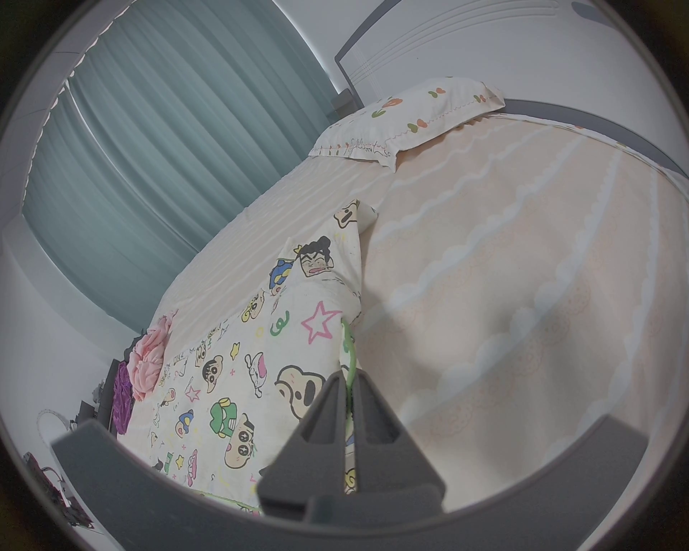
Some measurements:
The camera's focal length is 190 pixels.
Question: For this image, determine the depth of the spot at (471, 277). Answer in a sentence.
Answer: The camera is 12.5 cm from the spot at (471, 277).

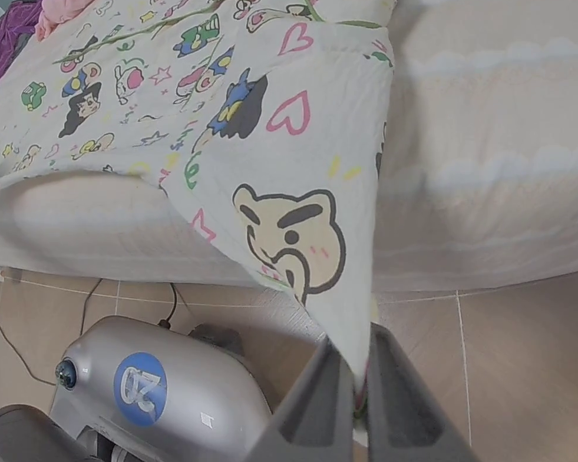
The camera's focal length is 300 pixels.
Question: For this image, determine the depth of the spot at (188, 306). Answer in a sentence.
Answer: The camera is 66.4 cm from the spot at (188, 306).

